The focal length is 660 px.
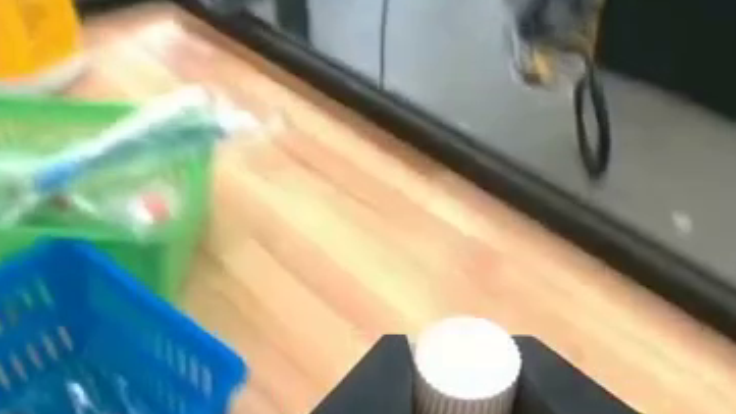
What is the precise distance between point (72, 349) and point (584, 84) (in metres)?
1.780

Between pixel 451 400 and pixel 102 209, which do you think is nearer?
pixel 451 400

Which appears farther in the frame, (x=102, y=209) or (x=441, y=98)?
(x=441, y=98)

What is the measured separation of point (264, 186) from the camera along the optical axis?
399mm

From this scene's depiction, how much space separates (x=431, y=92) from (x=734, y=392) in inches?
78.26

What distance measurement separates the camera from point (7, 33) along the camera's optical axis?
17.34 inches

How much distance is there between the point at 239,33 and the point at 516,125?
1.628 m

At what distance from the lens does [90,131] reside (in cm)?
35.1

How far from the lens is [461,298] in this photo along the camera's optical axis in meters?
0.331

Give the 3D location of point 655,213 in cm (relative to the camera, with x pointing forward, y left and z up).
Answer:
(173.6, -77.3, -1.7)

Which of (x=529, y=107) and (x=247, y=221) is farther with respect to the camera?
(x=529, y=107)

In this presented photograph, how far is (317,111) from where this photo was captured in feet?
1.544

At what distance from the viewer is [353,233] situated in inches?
14.53

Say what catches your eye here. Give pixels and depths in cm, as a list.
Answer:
- white cap [465,384]: 8.9 cm

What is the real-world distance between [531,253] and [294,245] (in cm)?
12.9

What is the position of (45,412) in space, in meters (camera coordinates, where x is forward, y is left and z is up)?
(0.266, 0.128, -0.083)

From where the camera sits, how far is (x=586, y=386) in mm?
82

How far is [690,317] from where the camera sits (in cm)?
32.4
